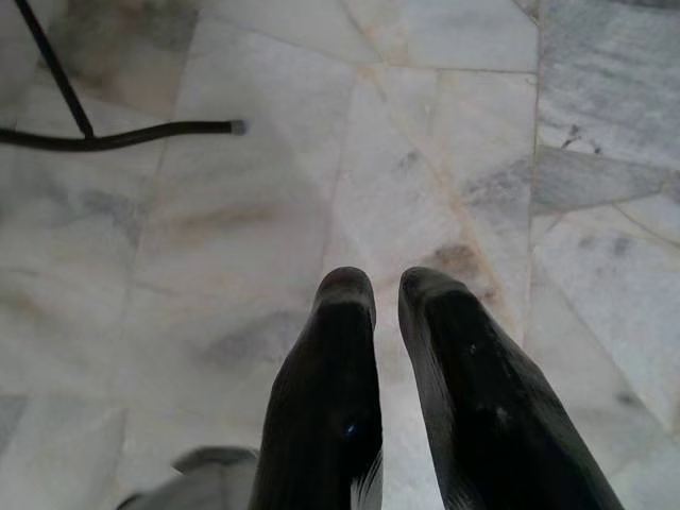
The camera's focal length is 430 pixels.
(1) Is the point at (x=105, y=159) farther from the camera than the point at (x=623, y=267)?
Solution: yes
(2) The point at (x=570, y=250) — depth (inches)?
Solution: about 27.0in
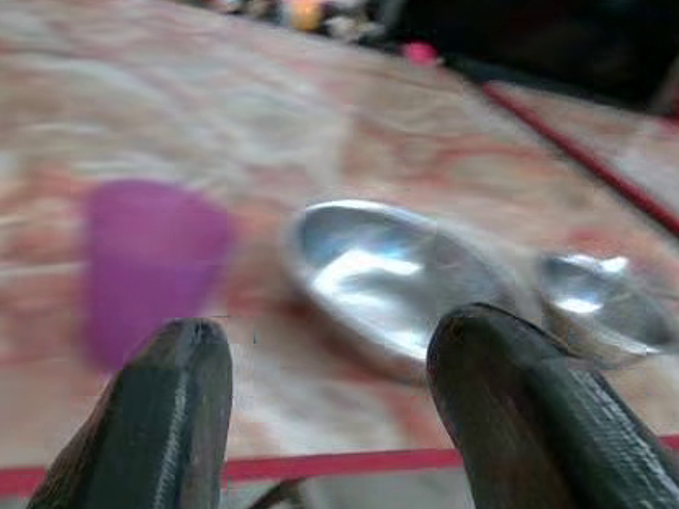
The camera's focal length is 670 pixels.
(3) Is the point at (x=149, y=380) farther from the camera than the large bowl at pixel (x=386, y=274)?
Solution: no
(4) The point at (x=305, y=154) — depth (inches)?
Solution: about 26.0in
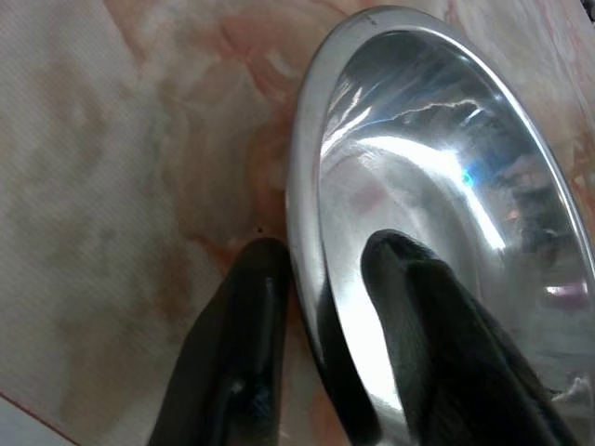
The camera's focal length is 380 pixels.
(5) Is the point at (x=480, y=68) farther from the camera than the bowl at pixel (x=437, y=186)?
Solution: no
(6) The point at (x=514, y=315) — depth (inches)?
Solution: about 7.1in
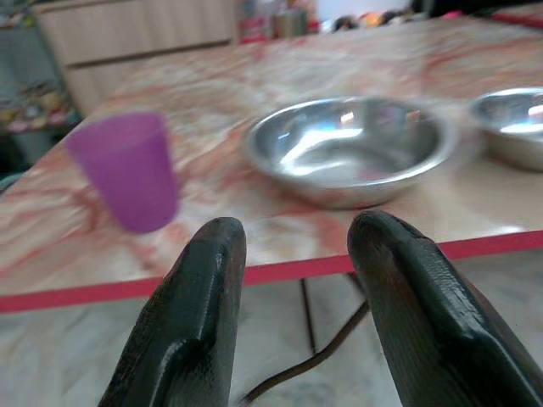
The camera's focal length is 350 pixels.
(7) Is the point at (x=198, y=242) farther from the camera than the large bowl at pixel (x=351, y=149)?
Solution: no
(8) The point at (x=502, y=213) — depth (inches)?
Solution: about 9.8in
